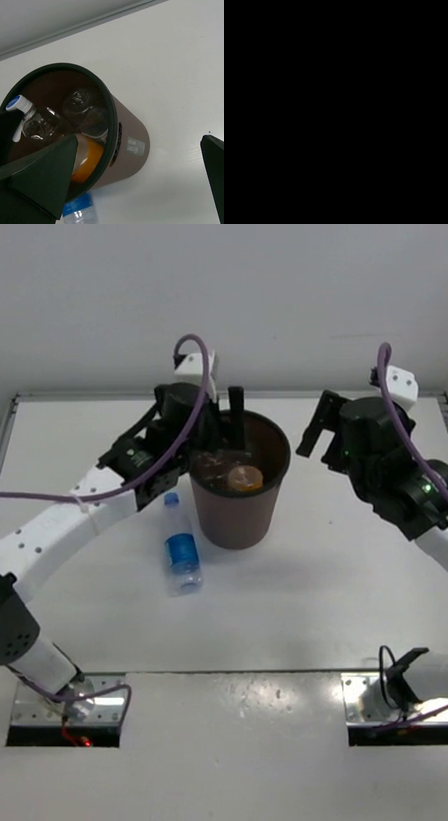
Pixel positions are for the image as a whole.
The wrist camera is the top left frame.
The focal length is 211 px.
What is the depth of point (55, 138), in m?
0.323
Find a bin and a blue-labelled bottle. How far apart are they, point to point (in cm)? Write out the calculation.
Bin: pixel (130, 140), depth ≈ 33.2 cm
Blue-labelled bottle: pixel (78, 214), depth ≈ 46.1 cm
Gap across the image ≈ 22.0 cm
Depth gap = 46.1 - 33.2 = 12.9 cm
Total distance = √(gap across the image² + depth gap²) = √(22.0² + 12.9²) = 25.5 cm
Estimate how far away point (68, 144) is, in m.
0.133
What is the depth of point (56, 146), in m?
0.118
